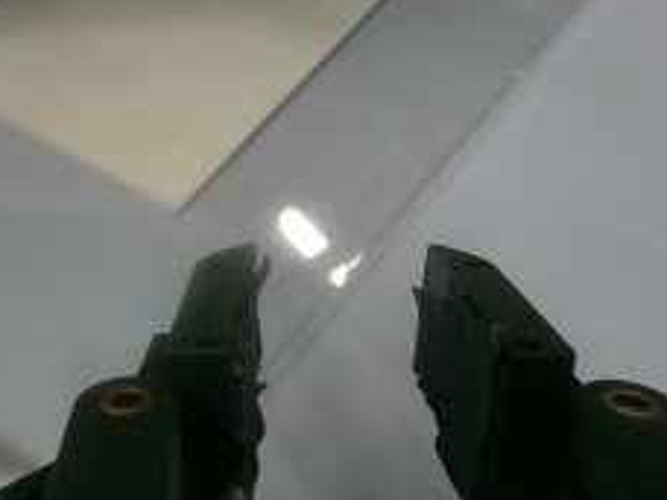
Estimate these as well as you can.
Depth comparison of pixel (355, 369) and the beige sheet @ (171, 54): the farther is the beige sheet @ (171, 54).
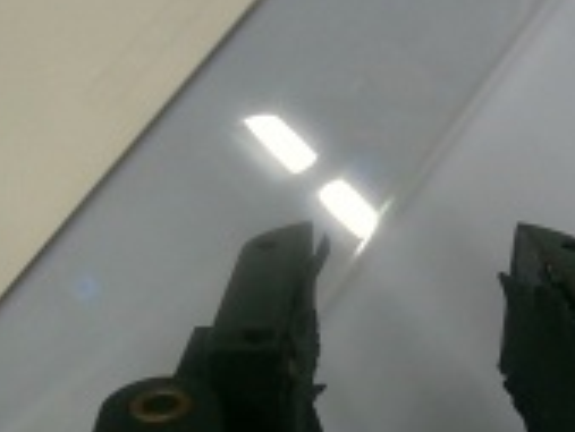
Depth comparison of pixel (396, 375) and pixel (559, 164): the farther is pixel (559, 164).
